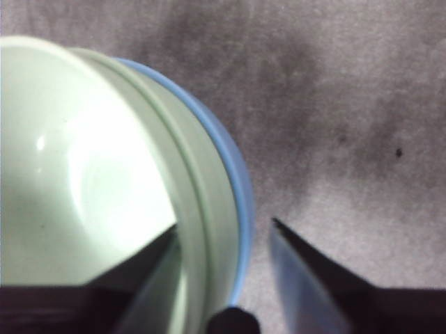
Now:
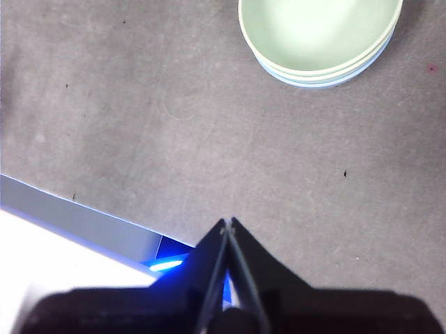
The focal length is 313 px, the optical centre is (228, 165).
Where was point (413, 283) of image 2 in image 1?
out of view
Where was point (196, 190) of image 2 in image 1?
out of view
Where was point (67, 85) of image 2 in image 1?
out of view
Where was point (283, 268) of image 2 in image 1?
on the gripper
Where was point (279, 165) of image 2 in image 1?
out of view
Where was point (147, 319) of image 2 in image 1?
on the gripper
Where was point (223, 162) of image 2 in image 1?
out of view
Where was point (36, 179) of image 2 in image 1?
out of view
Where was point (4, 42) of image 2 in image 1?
out of view
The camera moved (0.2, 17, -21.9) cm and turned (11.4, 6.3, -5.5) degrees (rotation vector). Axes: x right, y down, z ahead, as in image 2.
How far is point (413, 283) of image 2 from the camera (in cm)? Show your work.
Same point in image 1: out of view, so can't triangulate
Depth ≈ 30.7 cm
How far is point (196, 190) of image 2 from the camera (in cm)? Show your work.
Same point in image 1: out of view, so can't triangulate
Depth ≈ 38.2 cm
